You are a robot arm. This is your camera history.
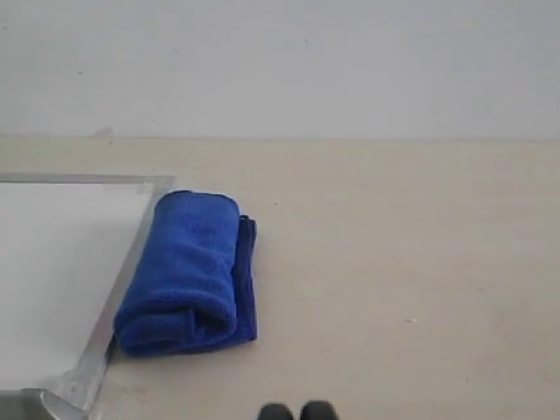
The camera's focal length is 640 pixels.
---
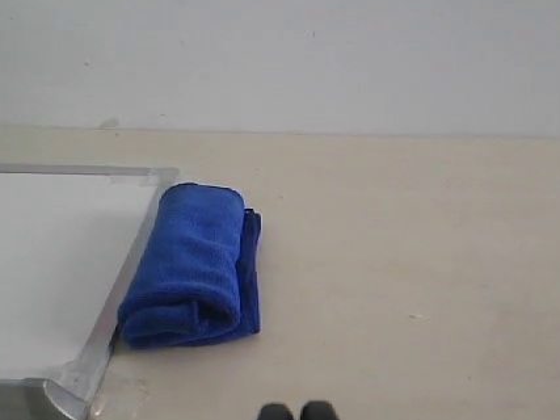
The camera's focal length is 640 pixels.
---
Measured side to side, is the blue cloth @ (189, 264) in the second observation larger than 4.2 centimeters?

yes

